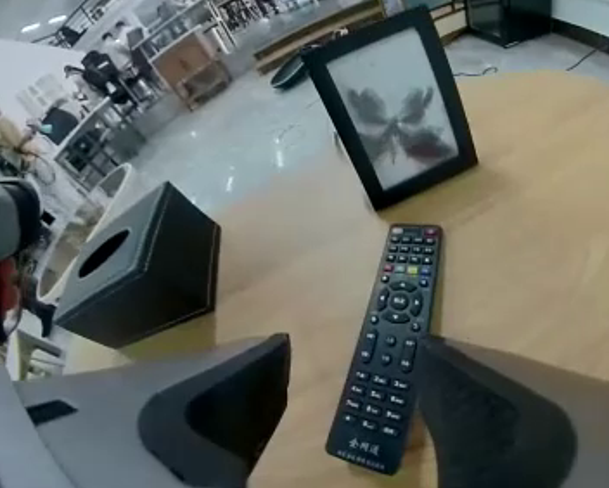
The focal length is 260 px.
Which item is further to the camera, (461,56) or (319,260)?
(461,56)

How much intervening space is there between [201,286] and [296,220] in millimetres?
127

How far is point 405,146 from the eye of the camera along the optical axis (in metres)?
0.202

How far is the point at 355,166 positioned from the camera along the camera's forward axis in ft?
0.719

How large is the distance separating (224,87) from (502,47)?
9.699 ft

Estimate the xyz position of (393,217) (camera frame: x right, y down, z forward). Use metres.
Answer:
(0.084, -0.025, 0.235)

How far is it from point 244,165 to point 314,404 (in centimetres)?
140.9

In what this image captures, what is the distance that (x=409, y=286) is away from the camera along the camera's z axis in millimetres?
182

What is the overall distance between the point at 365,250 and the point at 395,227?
35mm

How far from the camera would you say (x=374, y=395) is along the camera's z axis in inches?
6.01

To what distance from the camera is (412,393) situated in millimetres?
143

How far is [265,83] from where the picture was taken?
2158mm

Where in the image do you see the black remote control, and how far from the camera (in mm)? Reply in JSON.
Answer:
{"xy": [390, 336], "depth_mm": 169}

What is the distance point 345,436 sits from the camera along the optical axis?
14.8 centimetres

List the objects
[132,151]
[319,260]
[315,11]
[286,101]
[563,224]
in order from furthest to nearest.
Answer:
[132,151], [315,11], [286,101], [319,260], [563,224]

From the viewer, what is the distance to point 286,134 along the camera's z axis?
1404 millimetres

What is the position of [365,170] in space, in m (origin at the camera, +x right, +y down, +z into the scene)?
(0.053, -0.065, 0.219)

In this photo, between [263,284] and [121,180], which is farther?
[121,180]
